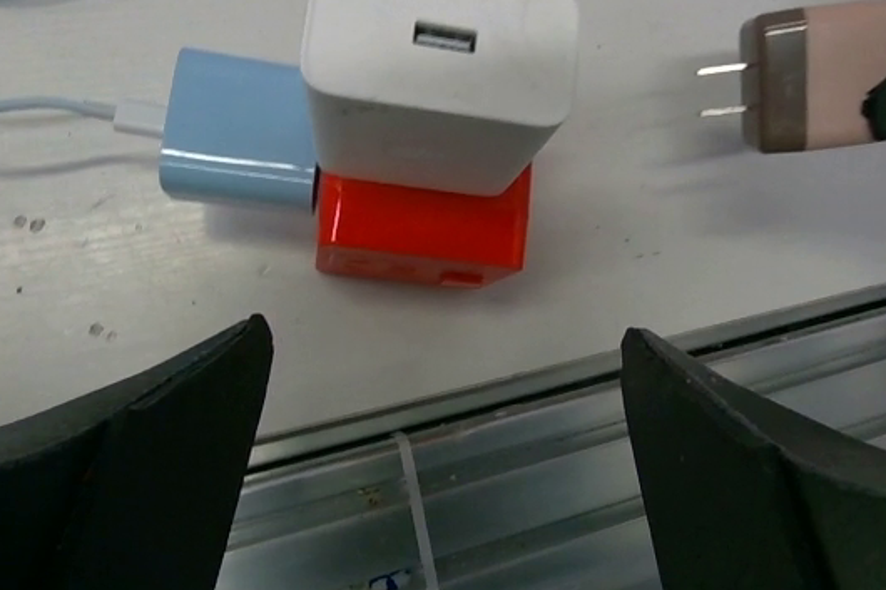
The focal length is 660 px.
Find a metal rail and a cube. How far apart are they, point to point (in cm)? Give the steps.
Metal rail: at (607, 442), depth ≈ 24.6 cm
Cube: at (423, 224), depth ≈ 18.1 cm
Offset across the image ≈ 10.1 cm
Depth offset = 24.6 − 18.1 = 6.5 cm
Distance = √(offset across the image² + depth offset²) = √(10.1² + 6.5²) = 12.0 cm
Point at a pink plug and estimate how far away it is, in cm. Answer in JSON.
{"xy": [808, 74], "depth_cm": 18.7}
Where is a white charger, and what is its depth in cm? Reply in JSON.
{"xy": [440, 64], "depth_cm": 12.8}
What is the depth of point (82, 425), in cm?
8.5
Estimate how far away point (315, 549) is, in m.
0.216
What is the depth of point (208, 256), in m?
0.222
